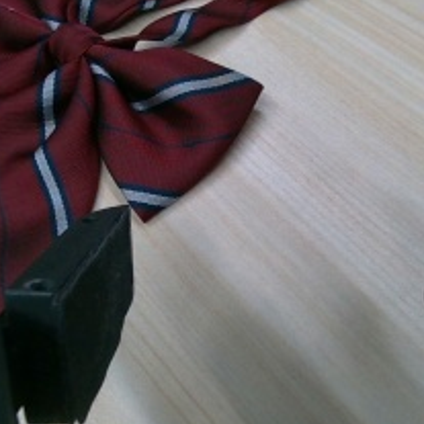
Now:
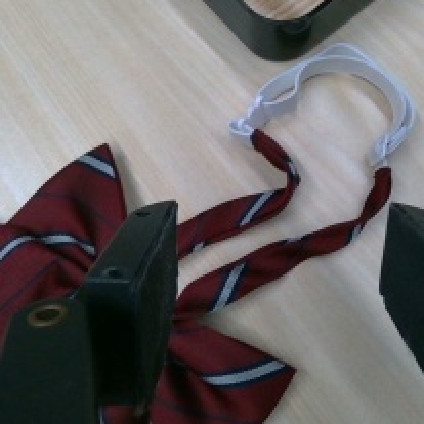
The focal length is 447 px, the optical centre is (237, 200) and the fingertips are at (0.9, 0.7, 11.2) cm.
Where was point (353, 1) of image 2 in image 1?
out of view
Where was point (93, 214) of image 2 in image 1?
out of view
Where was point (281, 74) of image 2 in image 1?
out of view
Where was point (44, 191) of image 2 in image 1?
out of view
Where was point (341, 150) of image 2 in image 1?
out of view
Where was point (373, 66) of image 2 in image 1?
out of view
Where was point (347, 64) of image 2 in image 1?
out of view
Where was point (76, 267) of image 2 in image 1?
[16, 16]
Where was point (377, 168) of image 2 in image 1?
out of view
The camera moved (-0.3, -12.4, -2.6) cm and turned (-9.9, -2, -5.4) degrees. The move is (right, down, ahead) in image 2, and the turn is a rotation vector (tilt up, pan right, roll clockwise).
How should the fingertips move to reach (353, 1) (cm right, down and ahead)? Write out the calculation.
Match in image 1: out of view, so can't triangulate
Depth by eye: about 19.0 cm
Right of the camera = (x - centre x) * depth / focal length = (353 - 237) * 19.0 / 447 = 4.9 cm
Down from the camera = (y - centre y) * depth / focal length = (1 - 200) * 19.0 / 447 = -8.5 cm
From the fingertips = (right, down, depth) - fingertips = (4.9, -8.5, 19.0) - (0.9, 0.7, 11.2) = (4.0, -9.2, 7.8) cm
Between the fingers? no
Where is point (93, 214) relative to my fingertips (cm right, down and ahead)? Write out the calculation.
Match in image 1: out of view, so can't triangulate
Depth by eye: about 17.8 cm
Right of the camera = (x - centre x) * depth / focal length = (93 - 237) * 17.8 / 447 = -5.7 cm
Down from the camera = (y - centre y) * depth / focal length = (214 - 200) * 17.8 / 447 = 0.6 cm
From the fingertips = (right, down, depth) - fingertips = (-5.7, 0.6, 17.8) - (0.9, 0.7, 11.2) = (-6.6, -0.1, 6.6) cm
Between the fingers? no
